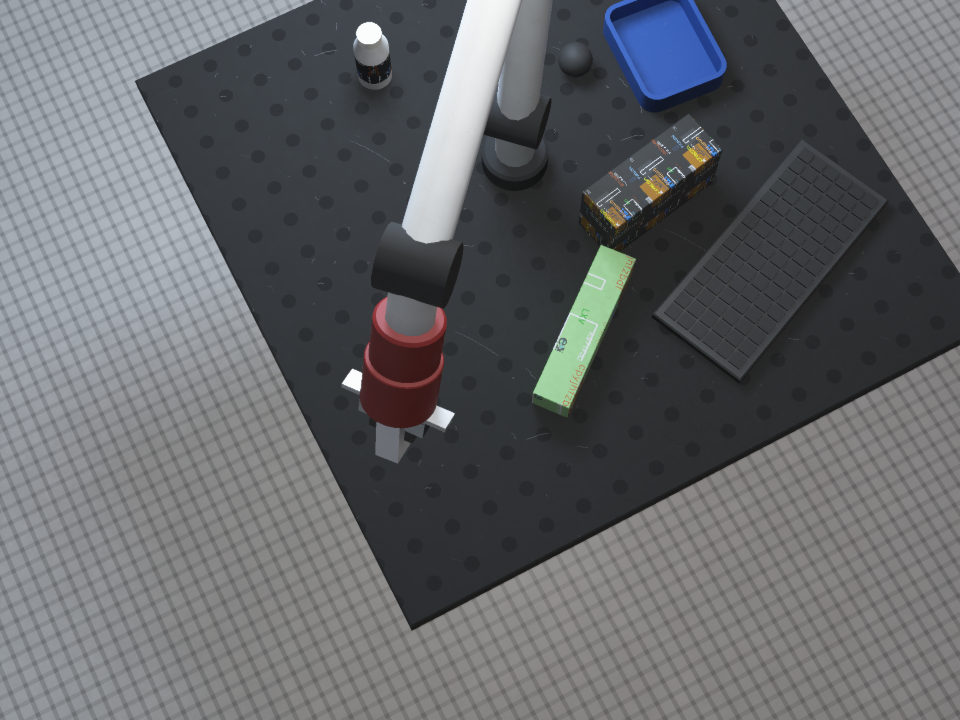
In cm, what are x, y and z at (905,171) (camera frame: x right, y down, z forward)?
(75.1, -33.3, 266.9)

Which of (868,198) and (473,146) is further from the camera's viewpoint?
(868,198)

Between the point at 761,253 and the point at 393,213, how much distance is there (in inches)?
17.64

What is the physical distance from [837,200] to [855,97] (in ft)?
3.138

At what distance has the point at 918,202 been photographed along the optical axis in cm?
264.9

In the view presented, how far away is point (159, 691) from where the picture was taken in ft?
7.834

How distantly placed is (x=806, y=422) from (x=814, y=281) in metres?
0.170

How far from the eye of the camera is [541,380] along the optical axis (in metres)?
1.740

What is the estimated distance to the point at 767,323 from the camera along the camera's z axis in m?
1.783

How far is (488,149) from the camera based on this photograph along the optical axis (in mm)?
1840

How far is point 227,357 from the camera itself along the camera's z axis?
2567mm

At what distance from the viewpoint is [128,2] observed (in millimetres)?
2792

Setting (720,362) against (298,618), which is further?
(298,618)

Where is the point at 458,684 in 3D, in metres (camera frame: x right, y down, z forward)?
(-0.034, 0.512, 2.387)

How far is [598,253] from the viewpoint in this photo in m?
1.791

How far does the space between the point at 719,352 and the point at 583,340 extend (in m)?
0.162

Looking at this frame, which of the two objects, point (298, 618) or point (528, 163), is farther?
point (298, 618)
